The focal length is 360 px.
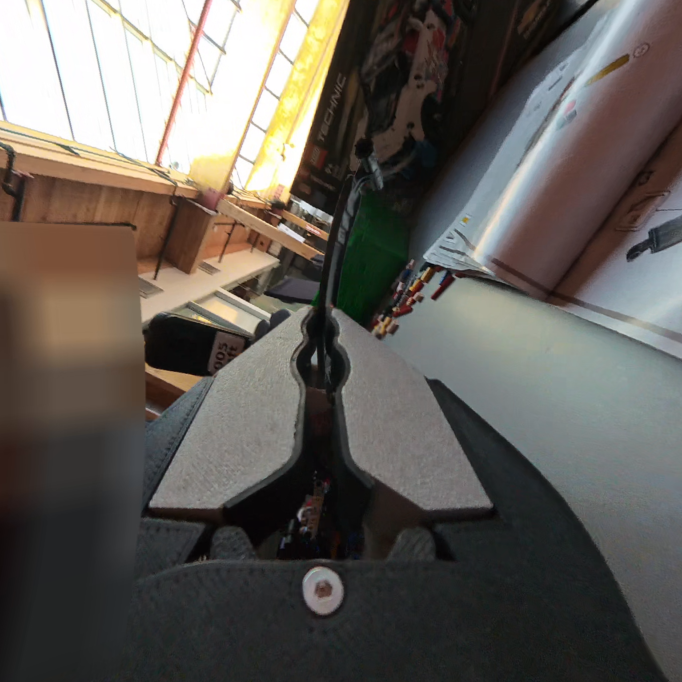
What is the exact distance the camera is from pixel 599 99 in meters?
0.15

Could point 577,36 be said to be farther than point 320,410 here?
Yes

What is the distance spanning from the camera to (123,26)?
4.84m

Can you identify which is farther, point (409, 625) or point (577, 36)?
point (577, 36)

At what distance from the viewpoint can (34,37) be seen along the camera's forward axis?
11.693 ft

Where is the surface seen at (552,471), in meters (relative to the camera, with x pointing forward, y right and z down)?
(0.130, 0.074, 0.046)

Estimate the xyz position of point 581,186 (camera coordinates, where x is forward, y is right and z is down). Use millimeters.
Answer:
(156, 99, -63)

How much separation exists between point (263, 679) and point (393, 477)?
37 millimetres

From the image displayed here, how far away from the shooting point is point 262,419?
82 mm

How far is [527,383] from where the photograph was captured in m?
0.17

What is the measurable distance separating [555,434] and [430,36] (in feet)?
2.11

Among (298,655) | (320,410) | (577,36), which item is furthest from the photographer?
(577,36)

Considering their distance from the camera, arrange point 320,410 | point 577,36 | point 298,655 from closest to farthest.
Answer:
point 298,655 < point 320,410 < point 577,36

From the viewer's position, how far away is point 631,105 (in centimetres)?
14.6

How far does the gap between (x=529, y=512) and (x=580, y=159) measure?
0.498 ft

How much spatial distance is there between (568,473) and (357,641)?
108 millimetres

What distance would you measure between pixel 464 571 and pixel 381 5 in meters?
0.72

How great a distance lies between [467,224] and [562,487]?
0.25m

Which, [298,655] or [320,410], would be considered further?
[320,410]

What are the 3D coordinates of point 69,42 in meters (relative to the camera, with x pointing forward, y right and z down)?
(3.970, -3.143, -3.414)

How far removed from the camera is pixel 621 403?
11.9cm

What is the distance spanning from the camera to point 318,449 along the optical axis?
0.24 meters

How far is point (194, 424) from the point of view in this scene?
0.08 metres
